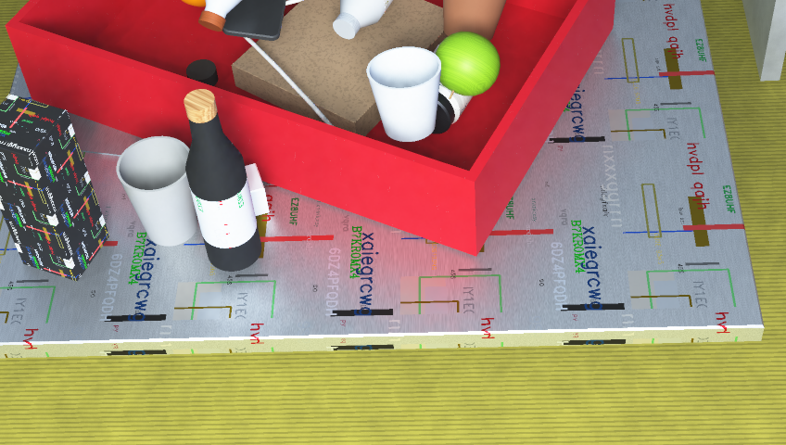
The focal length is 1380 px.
**Question:** between the box seen at column 334, row 59 and the bottle seen at column 220, row 188 which is further from camera
A: the box
B: the bottle
**Answer:** A

**Question:** Distance from camera: which is greater, the surface at column 355, row 149 or the cap seen at column 203, row 71?
A: the surface at column 355, row 149
B: the cap seen at column 203, row 71
**Answer:** B

**Question:** How much more distant than the cup seen at column 164, row 205 is the surface at column 394, row 398?
A: 1.5 ft
B: 2.8 ft
**Answer:** B

**Question:** I want to know how far the surface at column 418, row 39 is from the camera.
A: 11.2 ft
B: 5.4 ft
C: 23.2 ft
D: 2.6 ft
**Answer:** B

**Question:** The surface at column 296, row 235 is how far from the camera?
A: 9.7 ft
B: 5.0 ft
**Answer:** B

**Question:** whether the surface at column 72, row 56 is farther from the viewer than the surface at column 66, row 365
A: Yes
B: No
**Answer:** B

